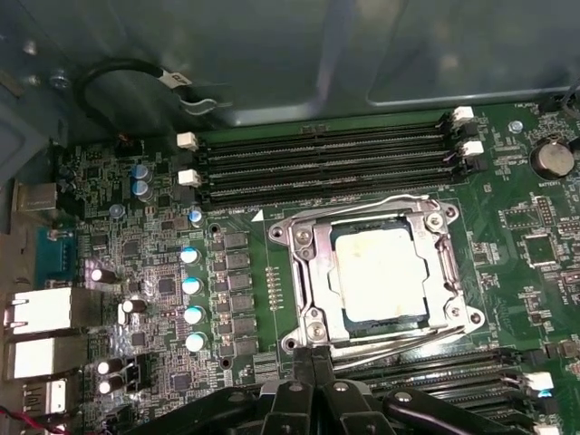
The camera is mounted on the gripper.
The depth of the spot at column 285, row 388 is 4 in.
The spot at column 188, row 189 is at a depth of 7 in.
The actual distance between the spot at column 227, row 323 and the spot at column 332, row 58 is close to 5 in.
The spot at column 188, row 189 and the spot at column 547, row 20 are 7 in apart.
